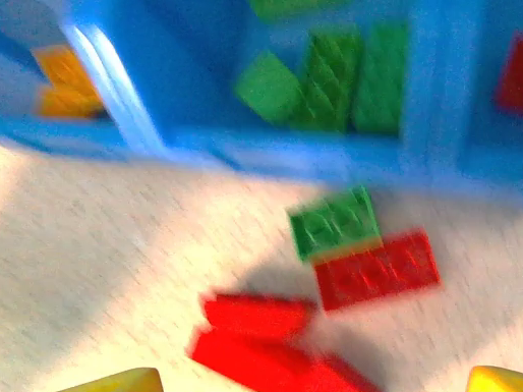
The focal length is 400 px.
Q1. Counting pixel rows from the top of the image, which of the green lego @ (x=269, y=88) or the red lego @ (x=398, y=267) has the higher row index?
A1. the red lego

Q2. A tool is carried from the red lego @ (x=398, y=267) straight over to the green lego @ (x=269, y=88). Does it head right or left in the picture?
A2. left

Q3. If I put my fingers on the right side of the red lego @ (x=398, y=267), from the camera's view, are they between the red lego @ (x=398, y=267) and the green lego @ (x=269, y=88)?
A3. no

